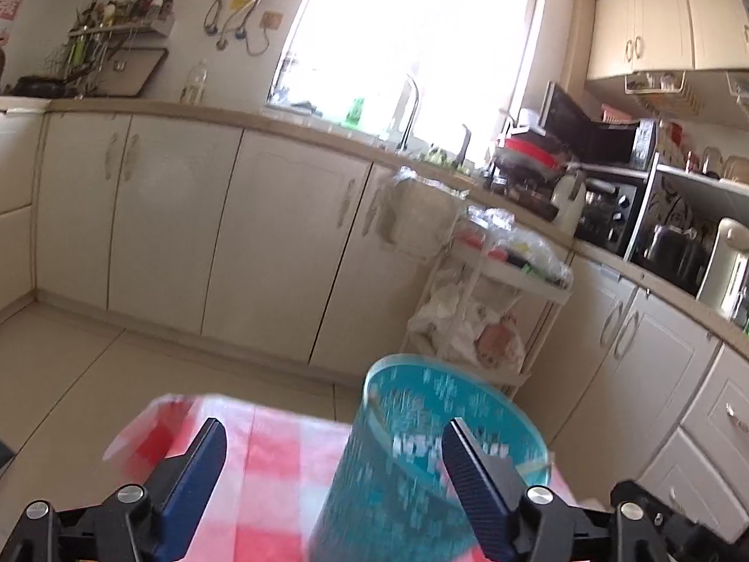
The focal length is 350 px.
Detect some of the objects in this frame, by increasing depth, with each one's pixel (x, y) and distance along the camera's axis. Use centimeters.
- white rolling cart: [477, 265], 74.7 cm
- white plastic bag: [487, 335], 101.7 cm
- clear bottle: [192, 93], 110.7 cm

